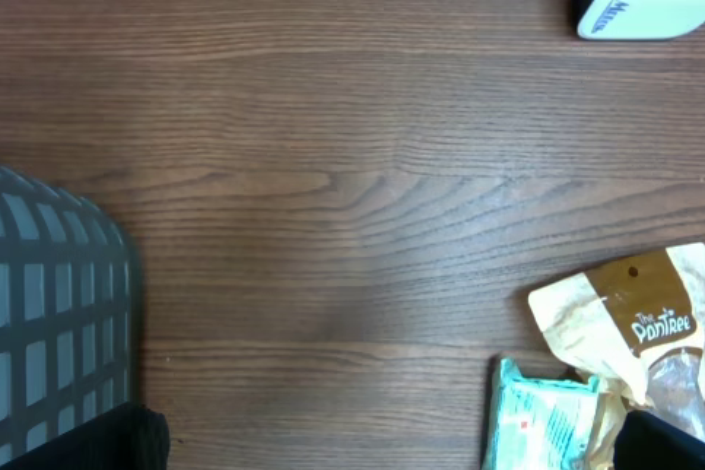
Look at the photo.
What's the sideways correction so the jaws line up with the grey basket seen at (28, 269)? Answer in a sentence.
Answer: The left/right displacement of the grey basket seen at (28, 269) relative to the tool tip is 0.150 metres left.
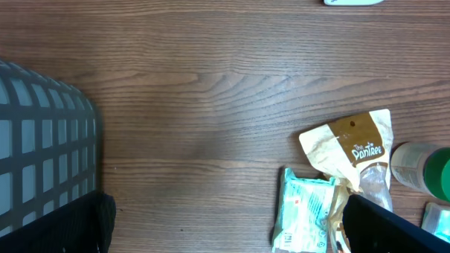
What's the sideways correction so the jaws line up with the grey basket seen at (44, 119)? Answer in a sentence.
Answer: The left/right displacement of the grey basket seen at (44, 119) relative to the tool tip is 0.150 metres left.
